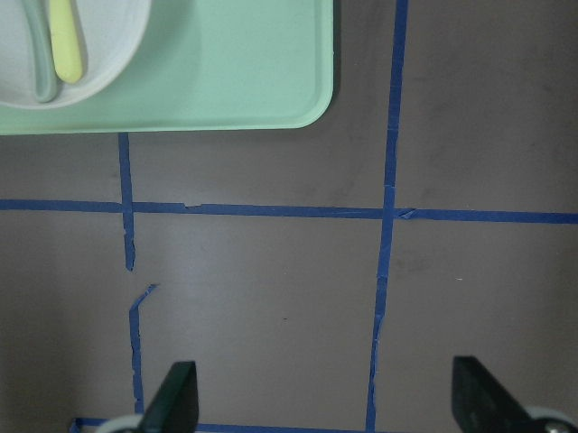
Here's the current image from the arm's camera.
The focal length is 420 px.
Left or right: where is the plate near (113, 24) relative to the jaws?
Answer:
left
Along the approach axis only, how far from the fingertips to the plate near (113, 24)? [centimetres] No need to be exact.
Answer:
about 21 cm
Up or down from the gripper's aim in the wrist cam: how far to the plate near (113, 24)? [centimetres] No need to be exact.
Answer:
20 cm up
